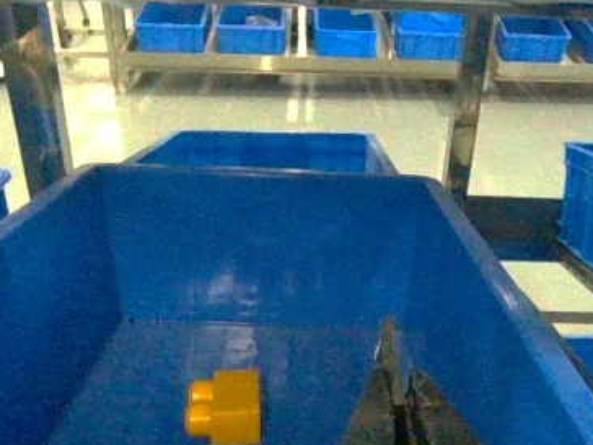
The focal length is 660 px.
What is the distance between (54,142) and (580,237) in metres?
0.839

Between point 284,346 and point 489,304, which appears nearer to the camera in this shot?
point 489,304

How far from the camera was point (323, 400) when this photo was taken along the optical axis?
1.894 ft

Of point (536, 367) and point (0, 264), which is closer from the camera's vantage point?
point (536, 367)

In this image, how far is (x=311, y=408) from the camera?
567 mm

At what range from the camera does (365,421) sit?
3.27 inches

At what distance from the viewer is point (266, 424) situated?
545mm

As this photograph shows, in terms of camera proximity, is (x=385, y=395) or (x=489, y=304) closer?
(x=385, y=395)

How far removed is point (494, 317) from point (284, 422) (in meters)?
0.231

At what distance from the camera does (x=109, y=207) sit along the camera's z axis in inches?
26.80

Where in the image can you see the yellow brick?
[224, 406]

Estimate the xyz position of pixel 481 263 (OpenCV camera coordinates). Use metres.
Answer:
(0.126, 0.028, 0.441)

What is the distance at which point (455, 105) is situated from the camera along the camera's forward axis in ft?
3.359

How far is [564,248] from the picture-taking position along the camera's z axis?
108.0 cm

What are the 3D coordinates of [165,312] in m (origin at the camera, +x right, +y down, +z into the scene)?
(-0.139, 0.096, 0.710)

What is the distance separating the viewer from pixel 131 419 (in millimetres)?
552

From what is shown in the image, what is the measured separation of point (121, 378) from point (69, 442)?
0.092 meters
